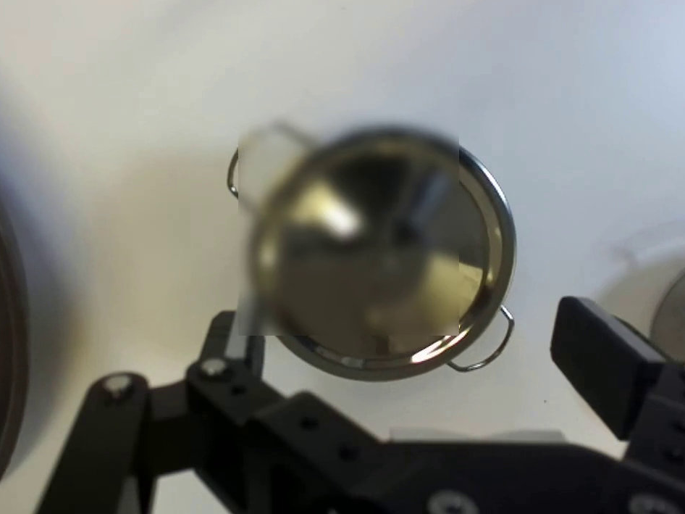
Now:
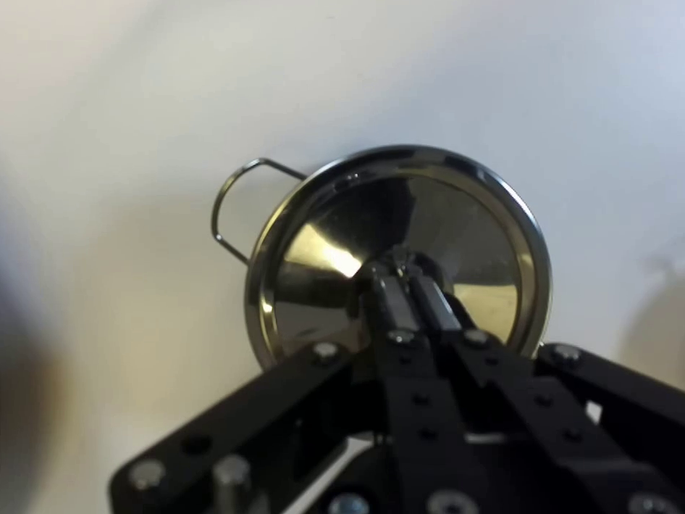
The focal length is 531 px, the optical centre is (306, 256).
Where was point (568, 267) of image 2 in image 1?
[540, 251]
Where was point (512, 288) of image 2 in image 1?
[480, 260]
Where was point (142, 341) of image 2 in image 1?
[155, 288]
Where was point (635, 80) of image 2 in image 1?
[616, 85]
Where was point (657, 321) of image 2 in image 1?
[616, 305]
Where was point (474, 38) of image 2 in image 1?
[473, 36]
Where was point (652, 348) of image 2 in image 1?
hidden
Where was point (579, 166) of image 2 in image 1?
[558, 160]
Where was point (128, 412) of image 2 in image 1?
[139, 349]
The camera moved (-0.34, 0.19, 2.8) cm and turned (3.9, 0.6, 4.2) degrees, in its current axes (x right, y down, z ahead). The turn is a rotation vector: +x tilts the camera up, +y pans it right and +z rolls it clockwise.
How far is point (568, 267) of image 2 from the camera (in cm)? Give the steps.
Same point in image 1: (540, 251)
Lens distortion: small
With the camera's turn undone = (540, 251) rotated by (-3.9, -0.6, -4.2) degrees = (534, 270)
Shift in x = 534 − 568 = -34 px
Pixels from centre = 534 − 306 = 228 px
Depth = (focal length × move right − pixels from centre × move ahead) ÷ shift = (531 × (-0.34) − 228 × 2.8) ÷ (-34) = (-180.54 − 638.4) ÷ (-34) = -818.94 ÷ (-34) = 24.1 cm
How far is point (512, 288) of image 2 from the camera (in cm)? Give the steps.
Same point in image 1: (480, 260)
Lens distortion: small
With the camera's turn undone = (480, 260) rotated by (-3.9, -0.6, -4.2) degrees = (475, 284)
Shift in x = 475 − 512 = -37 px
Pixels from centre = 475 − 306 = 169 px
Depth = (focal length × move right − pixels from centre × move ahead) ÷ shift = (531 × (-0.34) − 169 × 2.8) ÷ (-37) = (-180.54 − 473.2) ÷ (-37) = -653.74 ÷ (-37) = 17.7 cm
